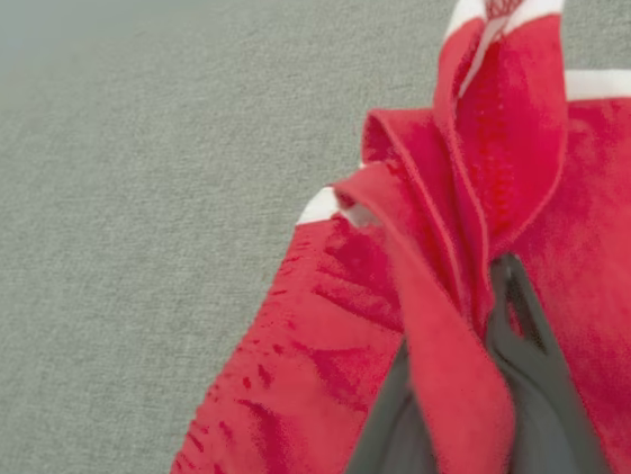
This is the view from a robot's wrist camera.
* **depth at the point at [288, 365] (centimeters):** 13.5
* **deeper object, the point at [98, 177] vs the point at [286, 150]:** point at [98, 177]
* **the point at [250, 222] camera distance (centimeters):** 22.7
